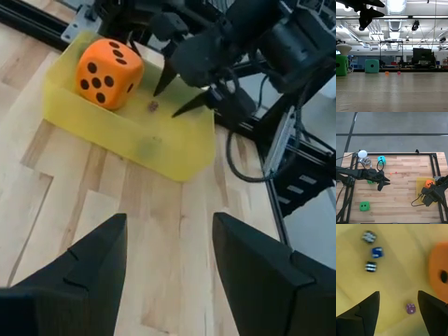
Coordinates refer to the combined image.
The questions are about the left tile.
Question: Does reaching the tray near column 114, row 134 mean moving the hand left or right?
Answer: Should be left.

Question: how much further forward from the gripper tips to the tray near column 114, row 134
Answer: 30.8 cm or so.

